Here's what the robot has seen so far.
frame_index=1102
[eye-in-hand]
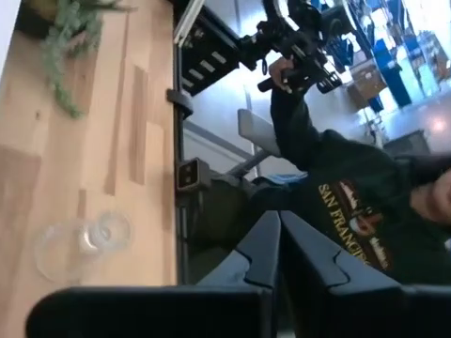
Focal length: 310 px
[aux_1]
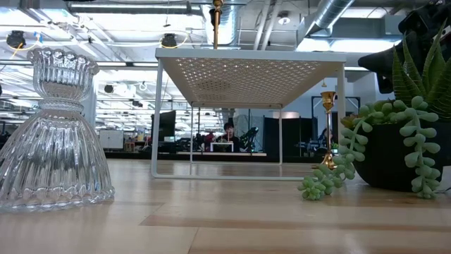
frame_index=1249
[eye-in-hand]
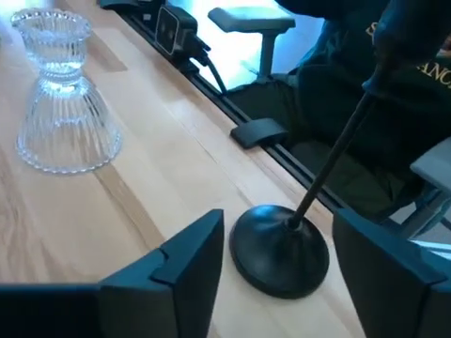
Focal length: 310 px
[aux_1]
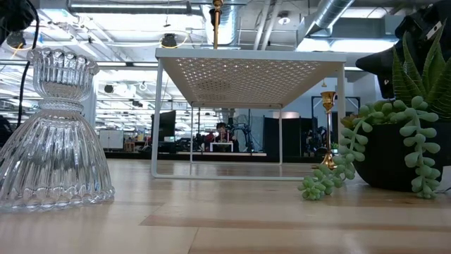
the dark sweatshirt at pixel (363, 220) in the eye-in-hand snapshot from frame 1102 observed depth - 0.68 m.
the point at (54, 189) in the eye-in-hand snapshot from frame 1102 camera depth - 0.36 m.
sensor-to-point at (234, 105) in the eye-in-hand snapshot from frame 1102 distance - 2.53 m.
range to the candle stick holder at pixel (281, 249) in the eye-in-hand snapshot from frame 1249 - 0.20 m.
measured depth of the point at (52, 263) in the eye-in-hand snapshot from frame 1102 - 0.33 m.
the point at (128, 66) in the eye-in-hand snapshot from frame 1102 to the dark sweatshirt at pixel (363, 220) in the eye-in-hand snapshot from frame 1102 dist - 0.59 m.
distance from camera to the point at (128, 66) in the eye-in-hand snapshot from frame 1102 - 0.52 m.
